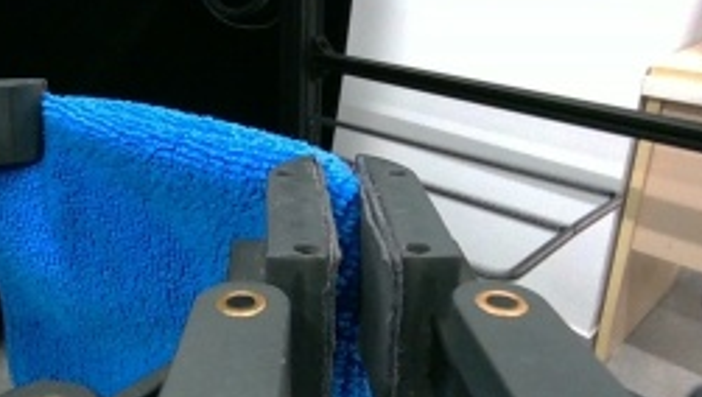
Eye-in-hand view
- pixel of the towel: (141,253)
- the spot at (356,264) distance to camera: 0.1 m
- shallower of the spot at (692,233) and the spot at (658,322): the spot at (692,233)
